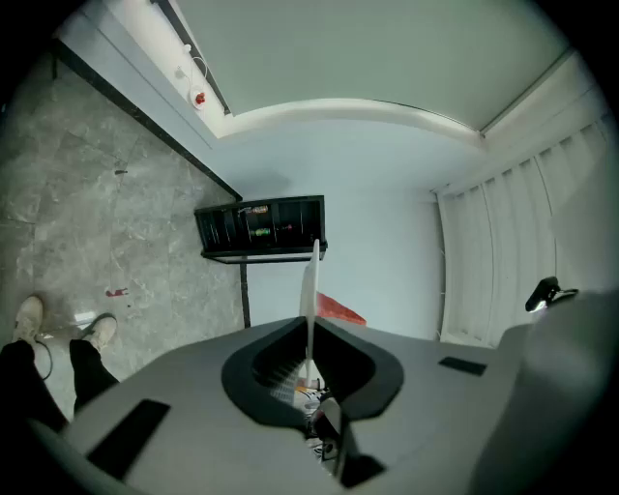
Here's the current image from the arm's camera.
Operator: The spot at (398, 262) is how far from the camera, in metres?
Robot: It's about 1.561 m away.
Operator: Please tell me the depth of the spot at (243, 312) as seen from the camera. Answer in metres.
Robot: 1.716 m.
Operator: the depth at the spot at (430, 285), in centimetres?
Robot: It's roughly 147.8 cm from the lens.
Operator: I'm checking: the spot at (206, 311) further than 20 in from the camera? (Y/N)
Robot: Y
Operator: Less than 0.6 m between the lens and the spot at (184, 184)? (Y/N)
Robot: N
